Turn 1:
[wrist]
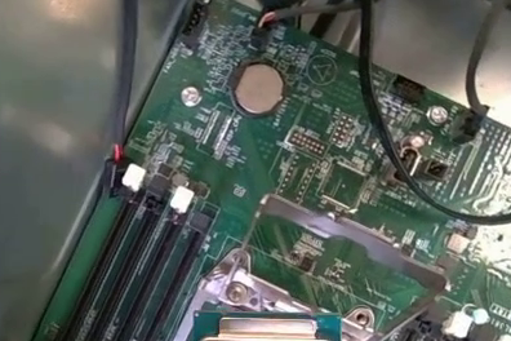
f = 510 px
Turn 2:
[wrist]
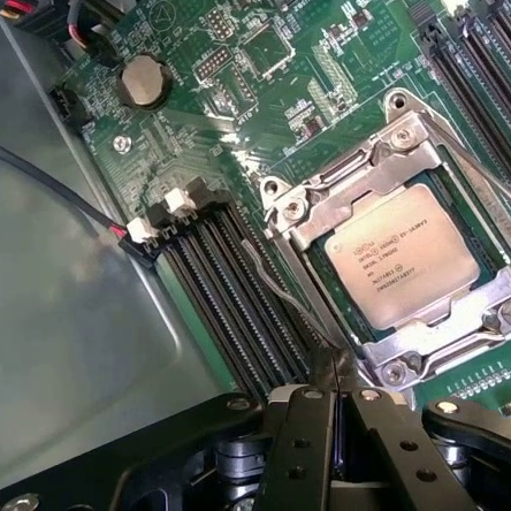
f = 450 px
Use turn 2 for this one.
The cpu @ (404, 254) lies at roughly 155 mm from the camera.
